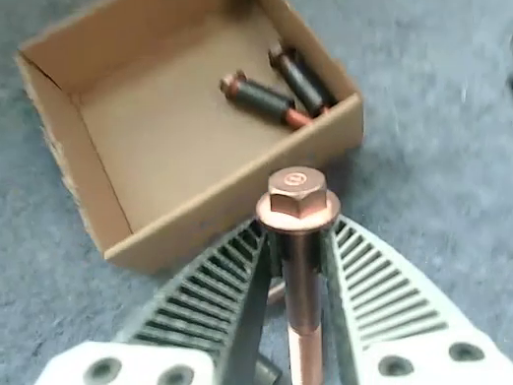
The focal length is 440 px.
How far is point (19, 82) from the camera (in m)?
0.329
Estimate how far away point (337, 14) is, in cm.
31.8
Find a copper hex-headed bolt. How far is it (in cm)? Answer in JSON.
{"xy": [298, 207], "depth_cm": 10.6}
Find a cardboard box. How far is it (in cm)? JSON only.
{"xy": [164, 164], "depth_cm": 28.6}
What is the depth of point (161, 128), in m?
0.296
